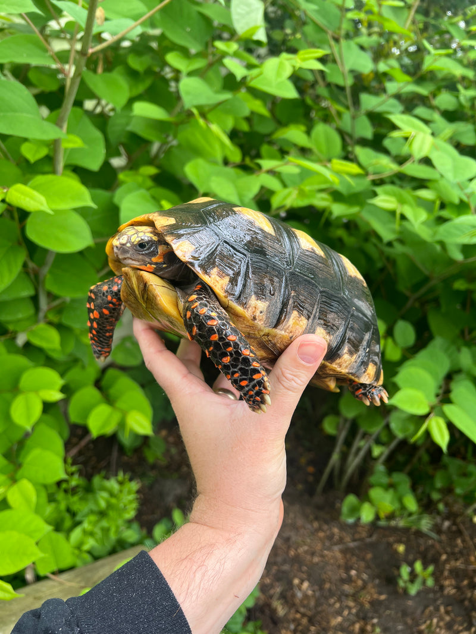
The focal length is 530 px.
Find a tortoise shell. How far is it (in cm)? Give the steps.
Location: (266, 285)
Opposite edges: (131, 220), (378, 340)
Apparent size = √((378 − 131)² + (340 − 220)²) = 275 px
Real size ≈ 18.0 cm
Depth = focal length × real size ÷ apparent size = 530 × 18.0 ÷ 275 = 34.7 cm
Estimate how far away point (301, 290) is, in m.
0.350
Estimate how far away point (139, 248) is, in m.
0.338
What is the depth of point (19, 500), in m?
0.357
